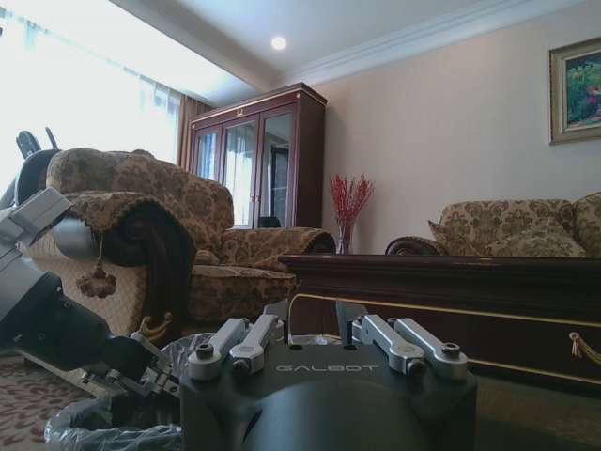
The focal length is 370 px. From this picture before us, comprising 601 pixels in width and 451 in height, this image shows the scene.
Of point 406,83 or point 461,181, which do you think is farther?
point 406,83

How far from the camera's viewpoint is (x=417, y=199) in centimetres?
293.7

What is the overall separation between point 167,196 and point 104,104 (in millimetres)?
2287

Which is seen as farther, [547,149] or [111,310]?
[547,149]

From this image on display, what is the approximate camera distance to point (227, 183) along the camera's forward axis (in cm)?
368.9

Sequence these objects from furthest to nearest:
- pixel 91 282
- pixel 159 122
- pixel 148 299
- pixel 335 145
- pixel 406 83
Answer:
pixel 159 122, pixel 335 145, pixel 406 83, pixel 148 299, pixel 91 282

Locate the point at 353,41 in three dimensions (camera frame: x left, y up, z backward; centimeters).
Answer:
(-52.5, 170.2, -333.2)

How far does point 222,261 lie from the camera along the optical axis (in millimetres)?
1939

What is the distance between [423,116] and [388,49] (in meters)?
0.75

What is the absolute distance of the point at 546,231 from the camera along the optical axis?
6.672ft

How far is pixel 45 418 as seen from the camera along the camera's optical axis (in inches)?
41.84

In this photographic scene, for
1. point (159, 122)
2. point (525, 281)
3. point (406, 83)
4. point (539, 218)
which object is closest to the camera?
point (525, 281)

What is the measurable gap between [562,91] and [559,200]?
81.1 centimetres

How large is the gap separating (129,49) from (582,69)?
3.52m

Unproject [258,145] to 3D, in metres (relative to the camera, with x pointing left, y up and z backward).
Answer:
(0.353, 0.788, -3.483)

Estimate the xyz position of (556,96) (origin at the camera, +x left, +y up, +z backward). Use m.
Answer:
(-1.740, 0.883, -2.429)

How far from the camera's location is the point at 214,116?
386.0 cm

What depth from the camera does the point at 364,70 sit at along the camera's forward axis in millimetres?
3356

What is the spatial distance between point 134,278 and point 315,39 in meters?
2.98

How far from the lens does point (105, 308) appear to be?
116.1 centimetres

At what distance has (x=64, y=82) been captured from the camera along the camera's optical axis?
10.492 feet

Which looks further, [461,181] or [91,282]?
[461,181]

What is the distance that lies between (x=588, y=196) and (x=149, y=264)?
93.62 inches
